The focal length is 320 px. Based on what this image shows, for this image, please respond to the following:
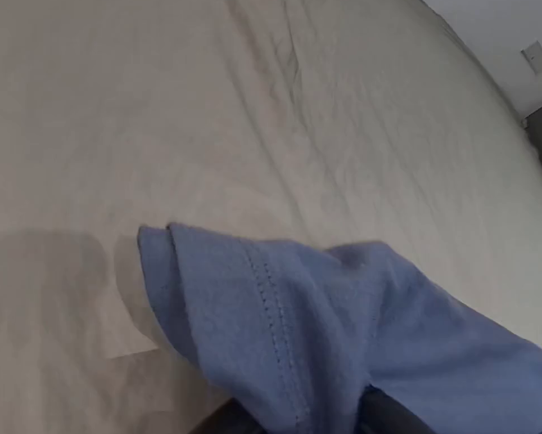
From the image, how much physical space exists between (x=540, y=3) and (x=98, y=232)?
1588mm

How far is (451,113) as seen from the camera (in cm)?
43.3

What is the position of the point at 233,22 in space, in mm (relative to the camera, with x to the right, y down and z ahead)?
(-33, -152, 223)

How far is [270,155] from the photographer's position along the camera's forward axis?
182mm

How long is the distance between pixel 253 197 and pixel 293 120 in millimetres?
75

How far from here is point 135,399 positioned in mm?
95

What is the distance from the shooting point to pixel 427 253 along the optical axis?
228mm

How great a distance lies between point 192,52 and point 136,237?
12.9 centimetres

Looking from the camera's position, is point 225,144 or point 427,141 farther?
point 427,141

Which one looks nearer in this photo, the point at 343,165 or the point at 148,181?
the point at 148,181

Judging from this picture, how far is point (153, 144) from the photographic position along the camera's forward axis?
0.476 feet

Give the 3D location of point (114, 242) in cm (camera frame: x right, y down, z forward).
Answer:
(-6.2, 0.9, 11.7)

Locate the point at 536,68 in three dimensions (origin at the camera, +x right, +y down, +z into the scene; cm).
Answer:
(118.4, -72.1, 102.1)

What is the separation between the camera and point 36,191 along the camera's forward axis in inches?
4.27

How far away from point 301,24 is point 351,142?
0.146m

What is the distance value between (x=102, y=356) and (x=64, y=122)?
0.331 feet

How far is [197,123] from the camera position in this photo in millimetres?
164

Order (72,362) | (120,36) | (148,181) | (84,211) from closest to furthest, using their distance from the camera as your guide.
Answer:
(72,362), (84,211), (148,181), (120,36)

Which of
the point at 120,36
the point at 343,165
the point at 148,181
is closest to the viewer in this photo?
the point at 148,181

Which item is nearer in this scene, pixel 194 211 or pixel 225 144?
pixel 194 211

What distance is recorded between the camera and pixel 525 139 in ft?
3.200

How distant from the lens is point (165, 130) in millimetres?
152

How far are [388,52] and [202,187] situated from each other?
37.2cm
